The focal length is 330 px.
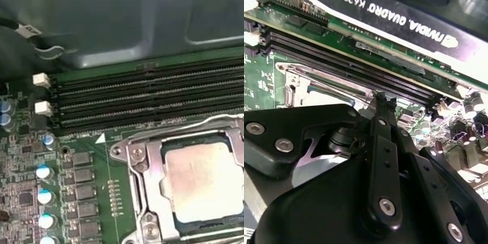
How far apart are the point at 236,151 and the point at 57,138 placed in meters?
0.11

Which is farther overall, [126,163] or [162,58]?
[162,58]

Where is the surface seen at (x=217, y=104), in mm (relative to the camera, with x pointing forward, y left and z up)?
(208, -61, 11)

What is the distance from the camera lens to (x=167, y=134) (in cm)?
20.2

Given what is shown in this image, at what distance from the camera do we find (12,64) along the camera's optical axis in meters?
0.21

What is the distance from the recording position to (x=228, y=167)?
187mm

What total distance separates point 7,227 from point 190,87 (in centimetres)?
14.2

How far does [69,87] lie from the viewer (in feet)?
0.71

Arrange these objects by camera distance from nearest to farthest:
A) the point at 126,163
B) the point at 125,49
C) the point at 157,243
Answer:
the point at 157,243 → the point at 126,163 → the point at 125,49

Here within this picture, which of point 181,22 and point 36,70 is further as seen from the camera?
point 36,70

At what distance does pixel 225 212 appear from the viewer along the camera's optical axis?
0.18 metres

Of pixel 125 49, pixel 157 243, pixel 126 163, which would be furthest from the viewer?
pixel 125 49

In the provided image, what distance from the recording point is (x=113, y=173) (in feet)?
0.65

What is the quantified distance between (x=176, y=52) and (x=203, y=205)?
106 mm

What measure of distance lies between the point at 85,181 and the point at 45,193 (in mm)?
24

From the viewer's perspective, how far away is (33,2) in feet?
0.57

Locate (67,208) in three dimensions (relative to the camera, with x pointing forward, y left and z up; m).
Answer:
(0.191, 0.032, -0.051)

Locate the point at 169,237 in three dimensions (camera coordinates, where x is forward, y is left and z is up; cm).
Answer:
(17.6, -2.6, -6.4)

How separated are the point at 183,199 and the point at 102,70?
4.01 inches

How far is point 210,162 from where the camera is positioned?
188 mm

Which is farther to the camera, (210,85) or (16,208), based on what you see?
(210,85)

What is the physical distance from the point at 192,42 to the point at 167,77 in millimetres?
29

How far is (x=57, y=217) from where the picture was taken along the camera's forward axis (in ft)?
0.62
